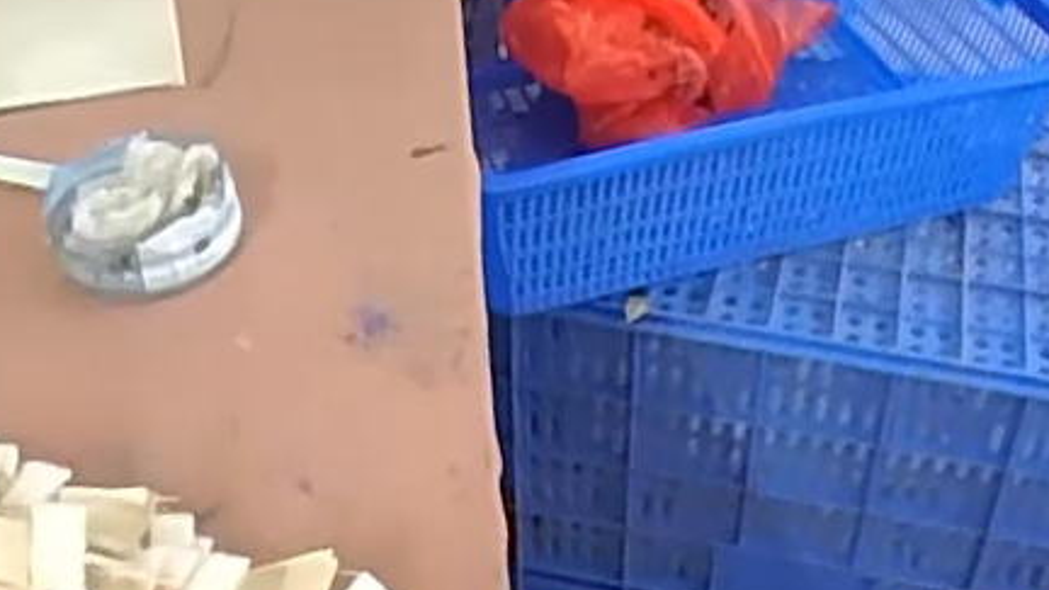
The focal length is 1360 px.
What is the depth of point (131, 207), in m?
0.525
